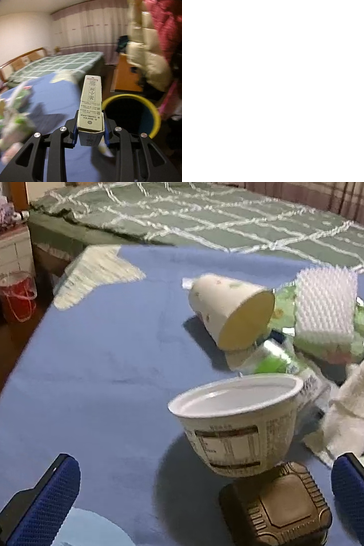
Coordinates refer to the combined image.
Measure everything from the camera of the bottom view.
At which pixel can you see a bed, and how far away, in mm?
[203,213], 1576 mm

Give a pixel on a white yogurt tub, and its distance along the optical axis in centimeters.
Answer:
(239, 423), 17.6 centimeters

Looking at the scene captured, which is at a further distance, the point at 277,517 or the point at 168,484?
the point at 168,484

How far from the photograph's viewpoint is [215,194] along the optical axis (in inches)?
83.71

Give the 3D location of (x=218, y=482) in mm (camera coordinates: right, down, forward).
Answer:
(27, 90, 220)

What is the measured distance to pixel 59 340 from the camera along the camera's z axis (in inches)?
13.59

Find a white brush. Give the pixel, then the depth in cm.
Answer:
(327, 301), 32.1 cm

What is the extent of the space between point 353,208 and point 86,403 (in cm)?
314.4

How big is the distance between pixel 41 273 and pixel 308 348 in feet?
6.488

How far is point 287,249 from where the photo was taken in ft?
3.812

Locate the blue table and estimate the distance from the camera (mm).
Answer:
(103,370), 310 mm

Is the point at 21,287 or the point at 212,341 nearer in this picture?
the point at 212,341

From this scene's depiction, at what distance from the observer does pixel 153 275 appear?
473mm

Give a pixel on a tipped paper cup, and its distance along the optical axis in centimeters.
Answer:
[229, 308], 31.3 centimeters

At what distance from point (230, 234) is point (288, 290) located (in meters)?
1.025

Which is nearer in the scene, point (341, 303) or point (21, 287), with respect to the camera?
point (341, 303)

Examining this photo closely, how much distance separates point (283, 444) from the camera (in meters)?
0.189

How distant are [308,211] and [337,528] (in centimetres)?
229.6

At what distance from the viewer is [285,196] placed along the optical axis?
2.818m

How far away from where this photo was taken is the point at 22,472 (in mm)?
216

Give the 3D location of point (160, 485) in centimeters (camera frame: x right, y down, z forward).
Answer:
(-1.6, 9.0, 21.8)

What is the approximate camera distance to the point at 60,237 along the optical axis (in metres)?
1.505

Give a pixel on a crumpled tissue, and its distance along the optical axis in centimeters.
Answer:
(351, 414), 24.5 centimeters
